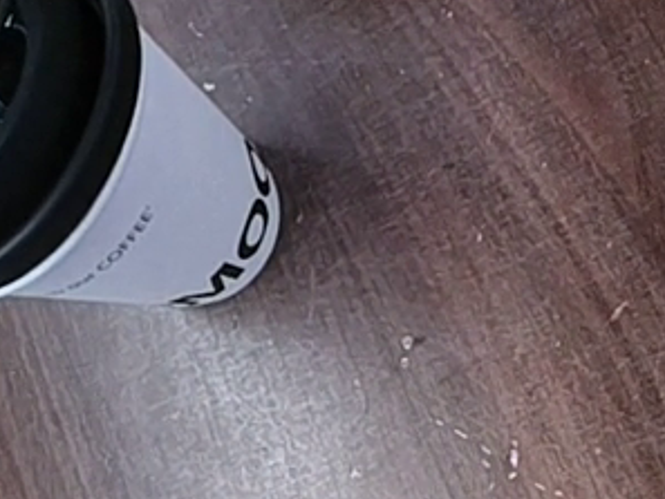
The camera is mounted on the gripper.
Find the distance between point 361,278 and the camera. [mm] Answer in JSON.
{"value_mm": 245}
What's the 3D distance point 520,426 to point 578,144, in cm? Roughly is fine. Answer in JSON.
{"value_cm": 9}
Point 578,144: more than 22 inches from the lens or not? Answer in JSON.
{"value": false}
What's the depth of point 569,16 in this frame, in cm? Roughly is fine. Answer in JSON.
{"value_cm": 24}
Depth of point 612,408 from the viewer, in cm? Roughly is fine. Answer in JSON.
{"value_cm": 21}
